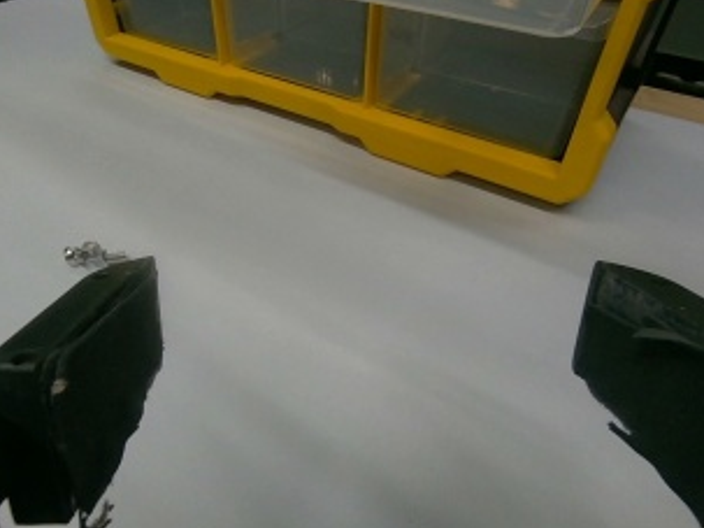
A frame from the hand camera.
Q1. Give an estimate of the distance between the spot at pixel 419,436 and the screw at 89,254. Report lengths in millimetres.
A1. 180 mm

Q2. What is the distance between the camera and the screw at 89,254? Report lengths in millimetres.
A2. 245 mm

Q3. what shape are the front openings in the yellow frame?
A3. they look roughly rectangular.

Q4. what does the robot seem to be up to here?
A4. it looks like it may be picking up small metal hardware to sort into an organizer, though nothing is in its grip yet.

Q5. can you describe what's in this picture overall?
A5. a white tabletop is seen between two dark gripper fingers, with a yellow-framed organizer with see-through compartments at the top. a few small shiny metal pieces that look like screws lie on the table near the left finger.

Q6. Hey, which is nearer the camera, the spot at pixel 393,431 or the spot at pixel 22,112?
A6. The spot at pixel 393,431

